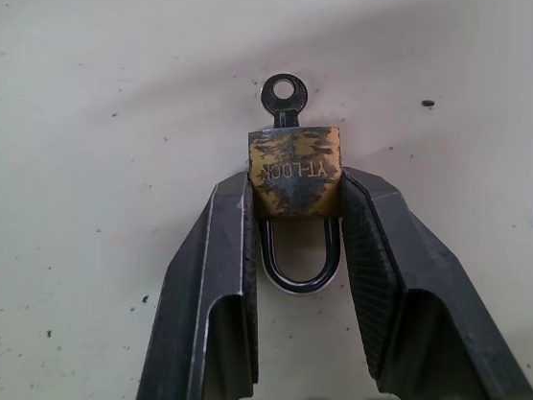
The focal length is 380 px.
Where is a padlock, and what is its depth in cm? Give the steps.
Location: (295, 160)
Endpoints: (292, 74), (299, 294)
Span in pixels = √((299 - 292)² + (294 - 74)²) = 220 px
Actual span ≈ 5.8 cm
Depth = focal length × actual span / span in pixels = 380 × 5.8 / 220 = 10.0 cm
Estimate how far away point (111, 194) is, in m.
0.11
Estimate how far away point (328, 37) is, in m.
0.12
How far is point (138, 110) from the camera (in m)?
0.12
